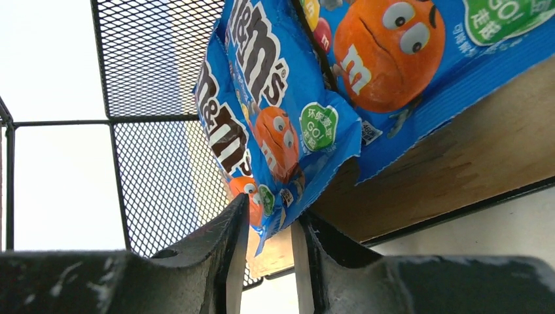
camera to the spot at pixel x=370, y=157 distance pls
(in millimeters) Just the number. 85
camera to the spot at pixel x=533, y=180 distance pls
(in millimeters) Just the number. 67
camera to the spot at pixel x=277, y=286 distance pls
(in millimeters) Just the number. 210
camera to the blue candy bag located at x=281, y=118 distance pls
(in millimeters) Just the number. 105
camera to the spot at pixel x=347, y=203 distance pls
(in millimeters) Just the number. 119
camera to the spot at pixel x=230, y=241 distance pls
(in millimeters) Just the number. 87
